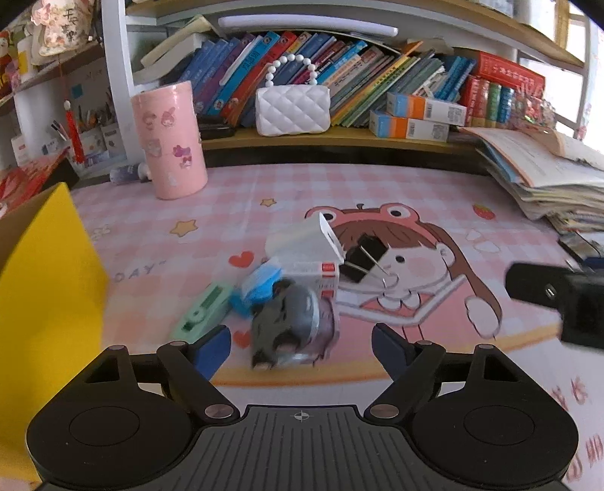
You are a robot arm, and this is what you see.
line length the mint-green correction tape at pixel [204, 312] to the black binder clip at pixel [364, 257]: 5.4 inches
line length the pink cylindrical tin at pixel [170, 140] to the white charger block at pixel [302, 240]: 9.8 inches
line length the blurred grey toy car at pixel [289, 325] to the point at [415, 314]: 4.8 inches
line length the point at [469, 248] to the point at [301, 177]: 10.0 inches
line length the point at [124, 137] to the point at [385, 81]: 19.5 inches
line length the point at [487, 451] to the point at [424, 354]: 1.9 inches
